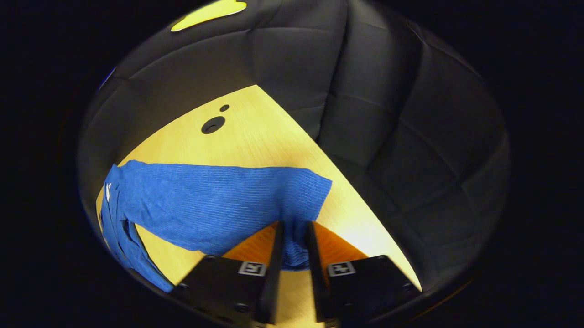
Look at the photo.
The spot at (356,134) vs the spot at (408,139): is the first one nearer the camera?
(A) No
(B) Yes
A
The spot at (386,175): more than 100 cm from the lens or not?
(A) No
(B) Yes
A
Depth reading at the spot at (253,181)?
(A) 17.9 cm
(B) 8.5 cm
A
